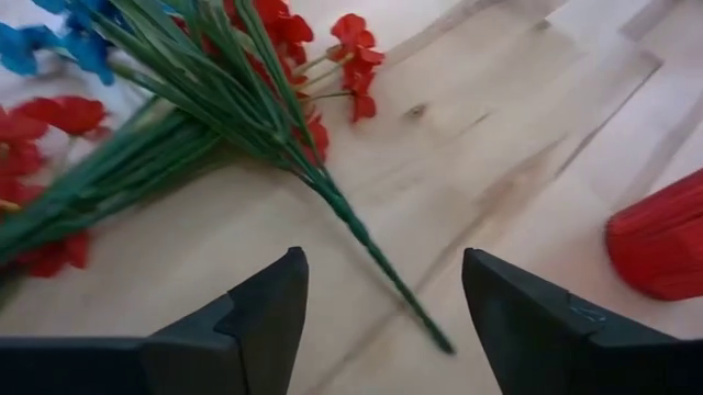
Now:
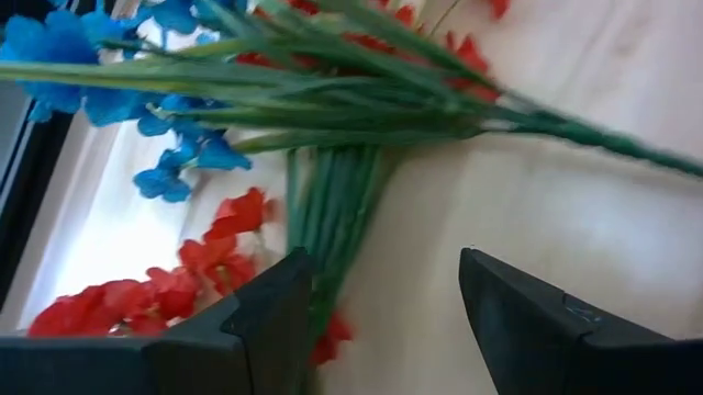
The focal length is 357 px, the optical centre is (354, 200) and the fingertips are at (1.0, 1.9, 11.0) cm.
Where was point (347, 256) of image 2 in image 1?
[138, 191]
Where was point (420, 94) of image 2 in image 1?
[263, 116]
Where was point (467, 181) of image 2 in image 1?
[263, 203]
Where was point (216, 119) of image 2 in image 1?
[111, 31]
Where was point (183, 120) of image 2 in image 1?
[83, 10]
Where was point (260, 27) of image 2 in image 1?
[198, 7]
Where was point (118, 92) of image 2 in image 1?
out of view
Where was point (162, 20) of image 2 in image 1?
out of view
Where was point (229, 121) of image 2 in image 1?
[119, 36]
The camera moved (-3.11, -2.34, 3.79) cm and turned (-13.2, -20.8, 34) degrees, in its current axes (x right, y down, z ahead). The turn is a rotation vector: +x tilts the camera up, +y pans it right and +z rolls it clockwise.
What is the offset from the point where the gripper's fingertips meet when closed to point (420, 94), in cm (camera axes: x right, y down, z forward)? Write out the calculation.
Match in image 1: (263, 116)
Lens distortion: small
Corrected for the turn = (263, 116) rotated by (13.2, 20.8, -34) degrees = (330, 64)
Parallax in x = 330 − 420 = -90 px
Pixels from centre = 330 − 354 = -24 px
Depth = (focal length × move right − pixels from centre × move ahead) / parallax = (357 × (-3.11) − (-24) × 3.79) / (-90) = (-1110.27 − (-90.96)) / (-90) = -1019.31 / (-90) = 11.3 cm
Right of the camera = (x − centre x) × depth / focal length = (420 − 354) × 11.3 / 357 = 2.1 cm
Down from the camera = (y − centre y) × depth / focal length = (94 − 200) × 11.3 / 357 = -3.4 cm
From the fingertips = (right, down, depth) − fingertips = (2.1, -3.4, 11.3) − (1.0, 1.9, 11.0) = (1.1, -5.3, 0.3) cm
Between the fingers? no
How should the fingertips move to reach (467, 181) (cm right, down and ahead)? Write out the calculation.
Match in image 1: (263, 203)
Lens distortion: small
Corrected for the turn = (263, 203) rotated by (13.2, 20.8, -34) degrees = (380, 137)
Parallax in x = 380 − 467 = -87 px
Pixels from centre = 380 − 354 = 26 px
Depth = (focal length × move right − pixels from centre × move ahead) / parallax = (357 × (-3.11) − 26 × 3.79) / (-87) = (-1110.27 − 98.54) / (-87) = -1208.81 / (-87) = 13.9 cm
Right of the camera = (x − centre x) × depth / focal length = (467 − 354) × 13.9 / 357 = 4.4 cm
Down from the camera = (y − centre y) × depth / focal length = (181 − 200) × 13.9 / 357 = -0.7 cm
From the fingertips = (right, down, depth) − fingertips = (4.4, -0.7, 13.9) − (1.0, 1.9, 11.0) = (3.4, -2.6, 2.9) cm
Between the fingers? no
